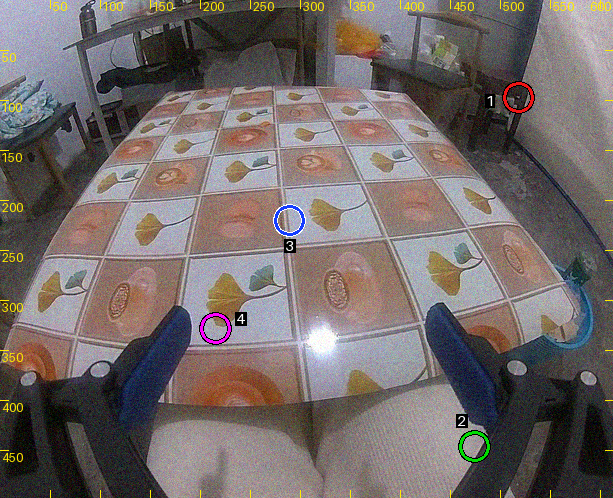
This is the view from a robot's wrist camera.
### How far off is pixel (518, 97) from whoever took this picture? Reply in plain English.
In camera coordinates, pixel (518, 97) has a depth of 110.8 cm.

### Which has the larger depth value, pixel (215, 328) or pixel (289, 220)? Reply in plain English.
Of pixel (215, 328) and pixel (289, 220), the more remote from the camera is pixel (289, 220).

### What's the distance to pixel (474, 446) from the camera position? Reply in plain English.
Pixel (474, 446) lies at roughly 15.9 cm from the camera.

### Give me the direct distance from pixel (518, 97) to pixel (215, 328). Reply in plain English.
The distance from pixel (518, 97) to pixel (215, 328) is 172.0 cm.

